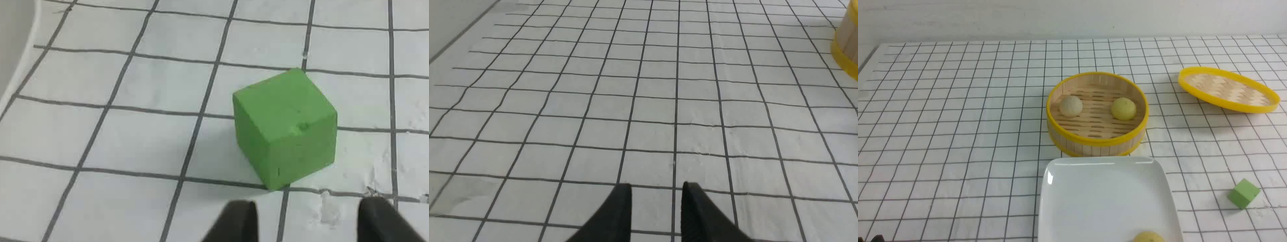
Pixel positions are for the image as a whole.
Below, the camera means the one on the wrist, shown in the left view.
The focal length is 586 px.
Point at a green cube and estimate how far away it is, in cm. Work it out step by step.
Location: (286, 126)
Edge pixels: (264, 79), (309, 174)
Size in pixels = √((309 − 264)² + (174 − 79)²) = 105 px
Physical size ≈ 4.7 cm
Distance = focal length × physical size / size in pixels = 586 × 4.7 / 105 = 26.2 cm
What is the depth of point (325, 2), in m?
0.37
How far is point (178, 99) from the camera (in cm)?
30.4
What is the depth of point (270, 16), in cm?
35.6
